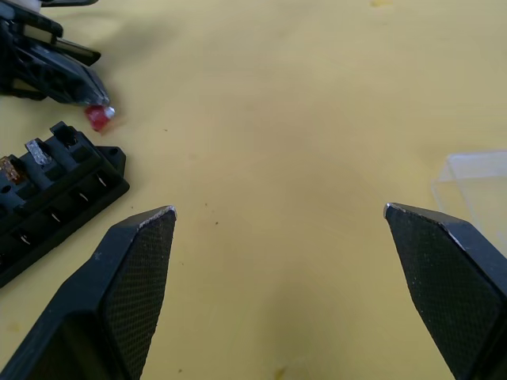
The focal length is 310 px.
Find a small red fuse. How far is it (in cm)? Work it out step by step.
Location: (98, 117)
Edges: (91, 106), (108, 123)
Size in pixels = sqrt((108 - 91)^2 + (123 - 106)^2) = 24 px
Physical size ≈ 1.7 cm
Distance from the camera = focal length * physical size / size in pixels = 310 * 1.7 / 24 = 22.0 cm
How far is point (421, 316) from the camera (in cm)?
8.4
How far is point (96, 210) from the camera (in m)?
0.176
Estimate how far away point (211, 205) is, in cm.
17.0
